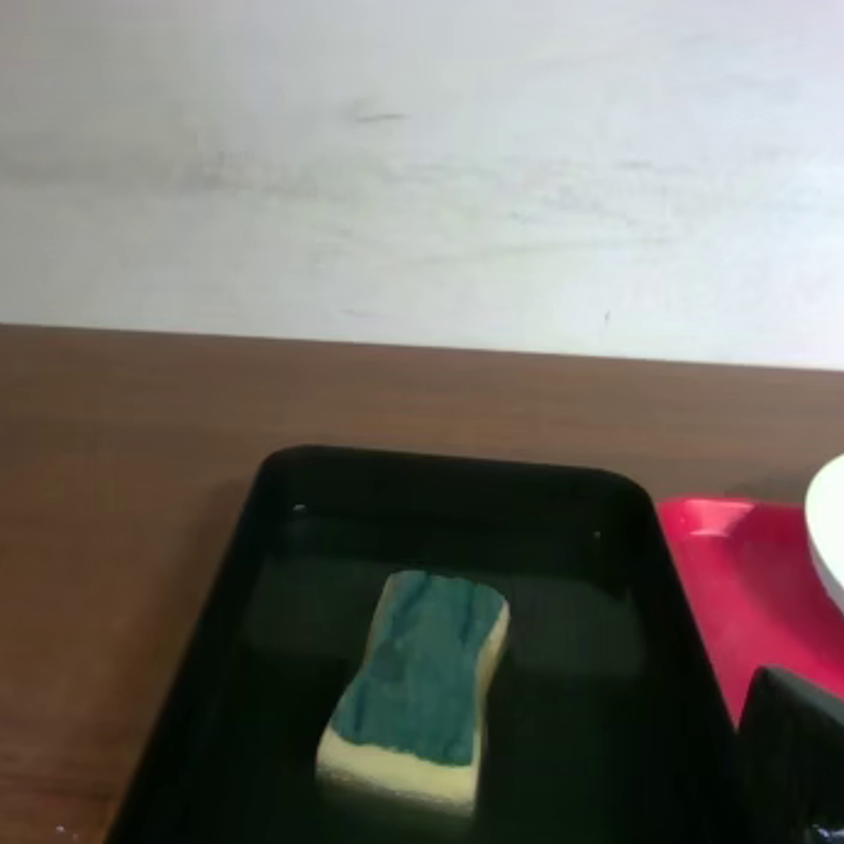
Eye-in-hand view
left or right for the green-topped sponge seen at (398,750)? right
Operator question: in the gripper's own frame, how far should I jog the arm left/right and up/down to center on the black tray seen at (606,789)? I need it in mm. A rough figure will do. right: 89, then down: 162
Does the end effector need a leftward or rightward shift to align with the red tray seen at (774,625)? right
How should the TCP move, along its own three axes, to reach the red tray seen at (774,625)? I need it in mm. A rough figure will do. right: 189, then down: 161, then forward: 211
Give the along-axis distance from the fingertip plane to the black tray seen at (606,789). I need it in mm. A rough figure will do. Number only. 125
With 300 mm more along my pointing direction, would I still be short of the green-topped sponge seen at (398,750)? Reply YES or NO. NO.
